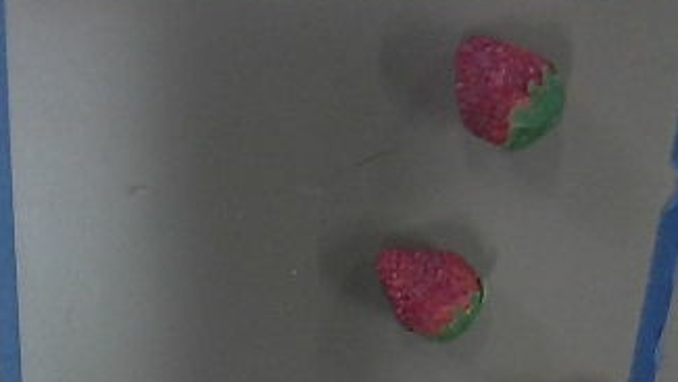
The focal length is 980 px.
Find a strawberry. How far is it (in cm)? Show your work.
Location: (510, 88)
Edge pixels: (457, 79), (560, 113)
Size in pixels = √((560 - 457)² + (113 - 79)²) = 108 px
Physical size ≈ 3.3 cm
Distance = focal length × physical size / size in pixels = 980 × 3.3 / 108 = 29.9 cm
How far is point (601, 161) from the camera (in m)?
0.335
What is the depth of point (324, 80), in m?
0.328
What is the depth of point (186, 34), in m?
0.324
